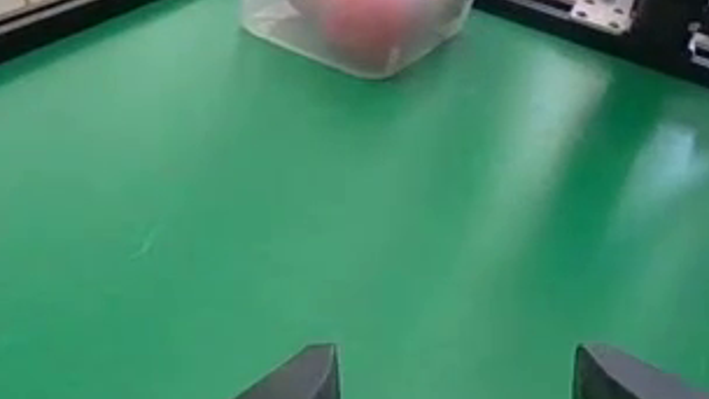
The depth of the point at (432, 316) is 0.34 m.
In this image, the depth of the point at (465, 197) is roughly 0.43 m.
Seen from the camera, the point at (460, 187) lies at a depth of 0.44 m.
A string stretched from the point at (45, 106) to the point at (166, 173) would measure 0.09 m.
Judging by eye, the point at (45, 106) is 0.43 m from the camera.
